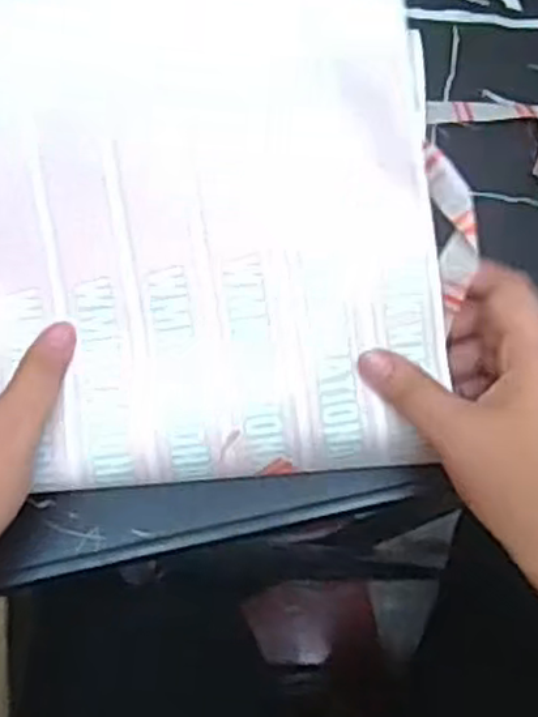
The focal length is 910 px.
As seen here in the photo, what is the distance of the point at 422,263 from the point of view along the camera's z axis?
1.327 ft

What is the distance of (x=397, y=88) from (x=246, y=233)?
0.09 meters

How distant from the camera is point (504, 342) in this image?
391mm

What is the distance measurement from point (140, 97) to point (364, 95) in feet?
0.32

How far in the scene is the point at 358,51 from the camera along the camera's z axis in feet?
1.25

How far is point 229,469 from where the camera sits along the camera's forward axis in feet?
1.37

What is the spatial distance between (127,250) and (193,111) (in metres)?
0.07

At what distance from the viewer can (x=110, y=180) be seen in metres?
0.40

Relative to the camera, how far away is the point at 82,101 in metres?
0.39

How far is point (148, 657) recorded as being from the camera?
59.0 centimetres

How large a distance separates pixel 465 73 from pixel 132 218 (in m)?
0.23

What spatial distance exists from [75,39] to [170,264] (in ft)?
0.36

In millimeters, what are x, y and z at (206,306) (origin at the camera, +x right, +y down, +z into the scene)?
(-28, -24, 409)

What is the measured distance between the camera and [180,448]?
40.9 cm

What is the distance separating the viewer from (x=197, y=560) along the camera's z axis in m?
0.60

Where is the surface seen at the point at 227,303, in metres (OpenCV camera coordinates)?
(-0.019, -0.026, 0.409)

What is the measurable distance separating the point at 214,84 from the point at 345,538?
0.45 m

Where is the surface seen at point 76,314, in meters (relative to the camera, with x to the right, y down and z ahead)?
(-0.089, -0.021, 0.413)
